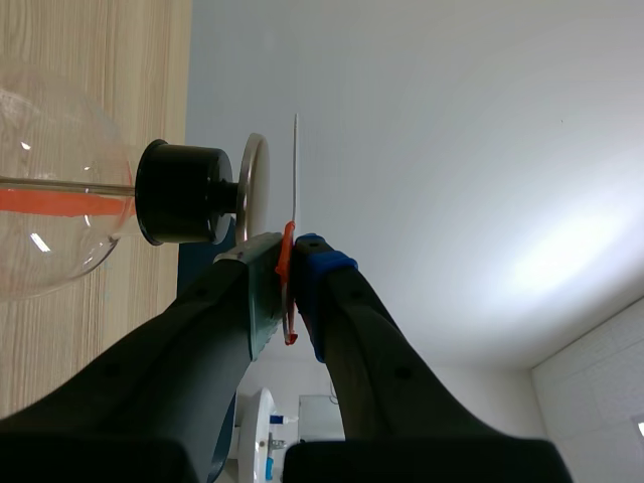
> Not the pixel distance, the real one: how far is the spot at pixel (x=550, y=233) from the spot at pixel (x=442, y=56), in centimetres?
Approximately 91.1 cm.
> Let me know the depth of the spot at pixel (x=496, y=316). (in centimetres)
Approximately 207.5 cm.
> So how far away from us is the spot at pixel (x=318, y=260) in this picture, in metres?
Approximately 0.106 m.
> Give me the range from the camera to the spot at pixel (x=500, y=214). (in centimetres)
Approximately 142.8 cm.
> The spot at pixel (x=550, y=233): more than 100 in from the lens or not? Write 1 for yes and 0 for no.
0
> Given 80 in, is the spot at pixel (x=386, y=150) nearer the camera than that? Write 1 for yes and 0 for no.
1
